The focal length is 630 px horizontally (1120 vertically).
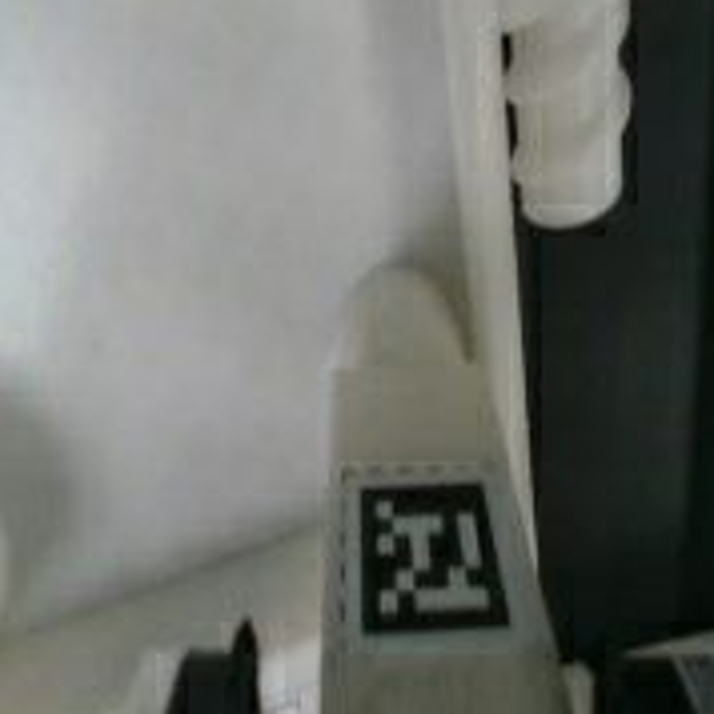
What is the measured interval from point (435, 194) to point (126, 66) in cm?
6.7

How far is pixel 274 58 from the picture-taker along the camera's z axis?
134 millimetres

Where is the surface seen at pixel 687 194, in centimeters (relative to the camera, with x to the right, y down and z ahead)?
(7.8, -2.2, 14.6)

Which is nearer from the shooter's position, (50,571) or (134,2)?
(134,2)

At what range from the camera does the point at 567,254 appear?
149 mm

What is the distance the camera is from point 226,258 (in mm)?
145

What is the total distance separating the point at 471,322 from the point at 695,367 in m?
0.060

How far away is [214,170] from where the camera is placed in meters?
0.140

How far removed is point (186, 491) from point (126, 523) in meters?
0.016

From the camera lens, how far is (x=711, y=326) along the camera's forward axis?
15.5 cm

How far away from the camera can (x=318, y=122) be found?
13.8cm

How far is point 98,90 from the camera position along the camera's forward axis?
0.134 metres

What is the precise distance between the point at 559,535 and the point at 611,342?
3.3cm

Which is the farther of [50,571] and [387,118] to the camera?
[50,571]

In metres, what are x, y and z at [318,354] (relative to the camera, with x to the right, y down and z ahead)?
(-0.009, 0.000, 0.151)

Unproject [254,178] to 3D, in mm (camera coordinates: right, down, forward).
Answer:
(-22, -22, 140)

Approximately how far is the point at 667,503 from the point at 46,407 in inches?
6.18

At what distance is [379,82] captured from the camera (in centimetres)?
13.6

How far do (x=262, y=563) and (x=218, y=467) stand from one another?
0.017 m

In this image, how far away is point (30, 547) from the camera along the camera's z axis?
160mm
